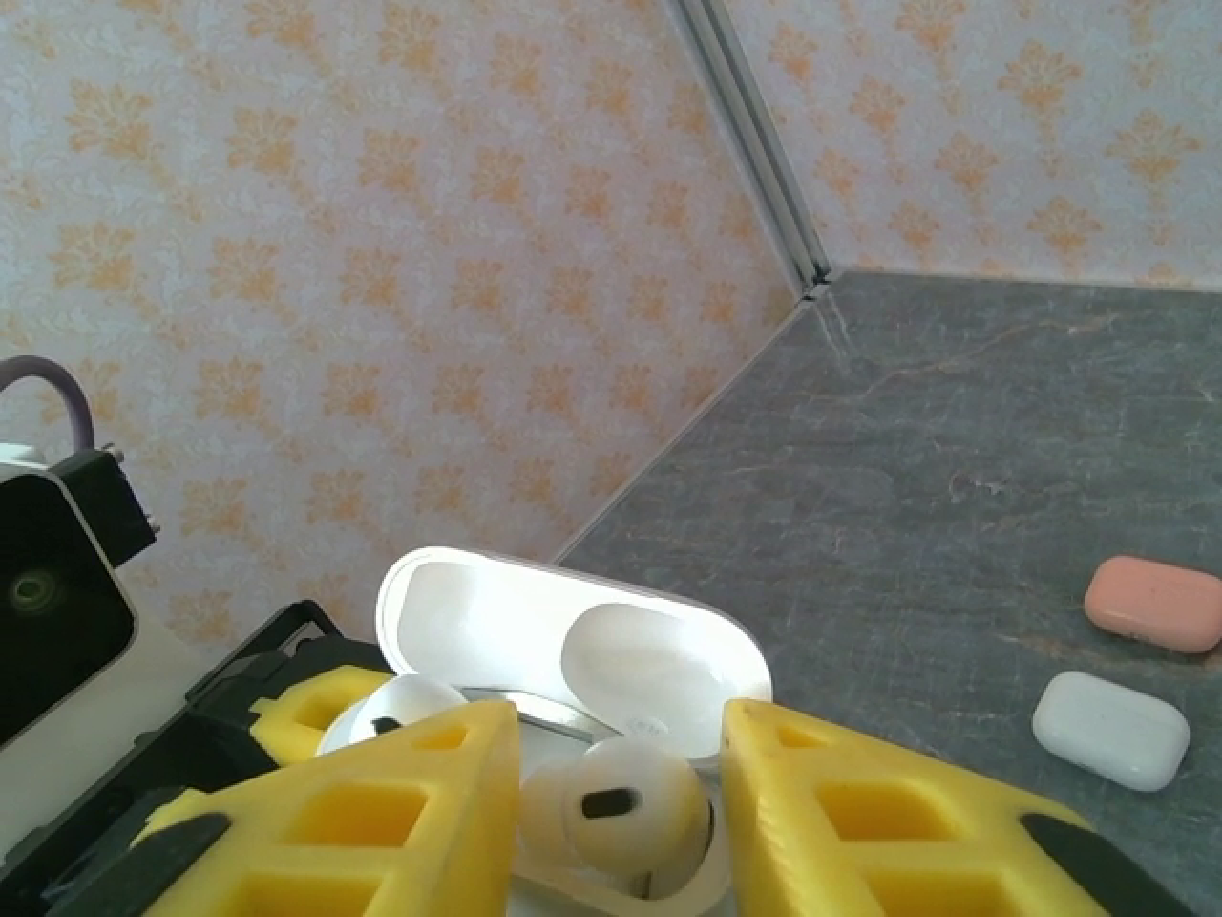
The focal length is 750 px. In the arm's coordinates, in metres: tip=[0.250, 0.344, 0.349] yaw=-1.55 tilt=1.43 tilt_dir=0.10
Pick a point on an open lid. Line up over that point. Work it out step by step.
Open lid: at (575, 640)
Where the gripper would land: (621, 733)
Error right in the picture: about -0.009 m
Error up in the picture: about 0.018 m
Picture right, in the arm's axes = (cos(yaw), sin(yaw)) = (cos(-1.55), sin(-1.55)) = (0.021, -1.000)
Picture up, in the arm's axes = (-sin(yaw), cos(yaw)) = (1.000, 0.021)
Move = error right * picture right + error up * picture up = -0.009 * (0.021, -1.000) + 0.018 * (1.000, 0.021) = (0.018, 0.009) m
New position = tip + move = (0.250, 0.344) + (0.018, 0.009) = (0.268, 0.353) m
Distance to move = sqrt(0.018^2 + 0.009^2) = 0.02012 m
Lined up before moving (within 0.02 m)? 0.02012 >= 0.02, so no
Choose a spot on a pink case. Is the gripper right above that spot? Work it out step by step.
Pink case: at (1156, 602)
Where the gripper would land: (621, 733)
Error right in the picture: about 0.141 m
Error up in the picture: about 0.207 m
Picture right, in the arm's axes = (cos(yaw), sin(yaw)) = (cos(-1.55), sin(-1.55)) = (0.021, -1.000)
Picture up, in the arm's axes = (-sin(yaw), cos(yaw)) = (1.000, 0.021)
Move = error right * picture right + error up * picture up = 0.141 * (0.021, -1.000) + 0.207 * (1.000, 0.021) = (0.210, -0.137) m
New position = tip + move = (0.250, 0.344) + (0.210, -0.137) = (0.460, 0.207) m
Distance to move = sqrt(0.210^2 + (-0.137)^2) = 0.251 m
Lined up (within 0.02 m)? 0.251 >= 0.02, so no
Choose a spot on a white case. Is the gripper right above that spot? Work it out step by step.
White case: at (1108, 726)
Where the gripper would land: (621, 733)
Error right in the picture: about 0.091 m
Error up in the picture: about 0.153 m
Picture right, in the arm's axes = (cos(yaw), sin(yaw)) = (cos(-1.55), sin(-1.55)) = (0.021, -1.000)
Picture up, in the arm's axes = (-sin(yaw), cos(yaw)) = (1.000, 0.021)
Move = error right * picture right + error up * picture up = 0.091 * (0.021, -1.000) + 0.153 * (1.000, 0.021) = (0.155, -0.088) m
New position = tip + move = (0.250, 0.344) + (0.155, -0.088) = (0.405, 0.256) m
Distance to move = sqrt(0.155^2 + (-0.088)^2) = 0.178 m
Lined up (within 0.02 m)? 0.178 >= 0.02, so no
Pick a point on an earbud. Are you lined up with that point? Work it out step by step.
Earbud: at (608, 828)
Where the gripper would land: (621, 733)
Error right in the picture: about -0.002 m
Error up in the picture: about -0.012 m
Picture right, in the arm's axes = (cos(yaw), sin(yaw)) = (cos(-1.55), sin(-1.55)) = (0.021, -1.000)
Picture up, in the arm's axes = (-sin(yaw), cos(yaw)) = (1.000, 0.021)
Move = error right * picture right + error up * picture up = -0.002 * (0.021, -1.000) + (-0.012) * (1.000, 0.021) = (-0.012, 0.002) m
New position = tip + move = (0.250, 0.344) + (-0.012, 0.002) = (0.238, 0.346) m
Distance to move = sqrt((-0.012)^2 + 0.002^2) = 0.012 m
Lined up (within 0.02 m)? 0.012 < 0.02, so yes
